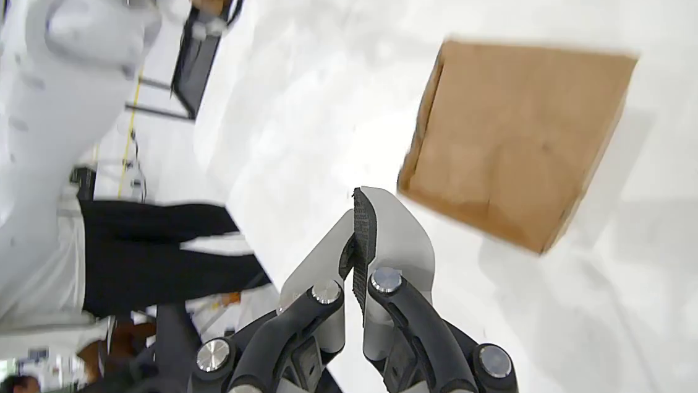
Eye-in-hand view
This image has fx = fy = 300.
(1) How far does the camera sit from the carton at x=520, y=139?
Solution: 5.1 inches
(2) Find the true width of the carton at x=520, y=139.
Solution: 3.4 inches
